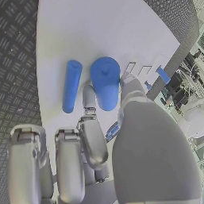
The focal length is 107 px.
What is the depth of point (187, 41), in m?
0.34
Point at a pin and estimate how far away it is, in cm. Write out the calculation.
Pixel: (71, 85)
Edge pixels: (65, 112), (75, 60)
Size in pixels = sqrt((75 - 65)^2 + (112 - 60)^2) = 53 px
True size ≈ 4.9 cm
Depth = focal length * true size / size in pixels = 107 * 4.9 / 53 = 9.9 cm
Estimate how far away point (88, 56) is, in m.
0.11
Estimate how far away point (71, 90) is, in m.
0.10
